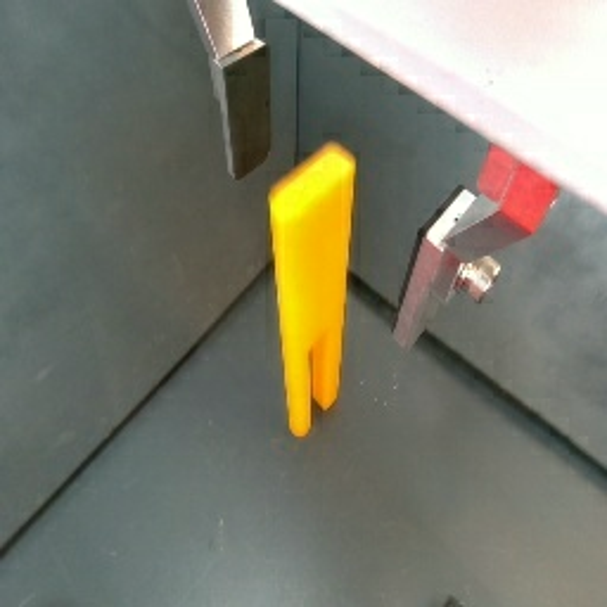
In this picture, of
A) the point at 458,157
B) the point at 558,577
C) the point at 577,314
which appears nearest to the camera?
the point at 558,577

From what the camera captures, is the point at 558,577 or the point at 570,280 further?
the point at 570,280

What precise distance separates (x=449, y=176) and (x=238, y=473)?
22.0cm

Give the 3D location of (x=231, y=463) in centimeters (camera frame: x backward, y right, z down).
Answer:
(-24.9, -4.4, 8.0)

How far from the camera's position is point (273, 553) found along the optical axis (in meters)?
0.223

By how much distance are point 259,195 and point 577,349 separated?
0.245 m

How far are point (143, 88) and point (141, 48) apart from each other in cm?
2.2

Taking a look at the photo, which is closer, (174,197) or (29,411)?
(29,411)

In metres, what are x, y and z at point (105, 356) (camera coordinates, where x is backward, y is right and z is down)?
(-0.252, -0.130, 0.026)

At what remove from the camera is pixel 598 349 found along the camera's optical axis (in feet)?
0.756

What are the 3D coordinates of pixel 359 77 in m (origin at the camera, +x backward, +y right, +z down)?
(-0.311, 0.053, -0.145)

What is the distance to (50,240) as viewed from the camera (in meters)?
0.235

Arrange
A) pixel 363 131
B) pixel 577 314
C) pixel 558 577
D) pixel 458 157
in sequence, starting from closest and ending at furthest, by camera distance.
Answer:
pixel 558 577
pixel 577 314
pixel 458 157
pixel 363 131

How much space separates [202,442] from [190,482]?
0.071ft

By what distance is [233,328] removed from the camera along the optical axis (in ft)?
0.989

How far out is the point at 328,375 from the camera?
237mm

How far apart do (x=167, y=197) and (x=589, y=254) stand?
11.31 inches

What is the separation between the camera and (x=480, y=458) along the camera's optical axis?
24.5 centimetres

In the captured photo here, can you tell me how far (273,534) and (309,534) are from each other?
0.022 metres

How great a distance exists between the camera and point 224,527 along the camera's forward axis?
231 millimetres

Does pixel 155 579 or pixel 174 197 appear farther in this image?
pixel 174 197

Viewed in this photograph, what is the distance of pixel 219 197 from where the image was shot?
0.297 m

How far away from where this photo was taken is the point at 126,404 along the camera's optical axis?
25.9 cm
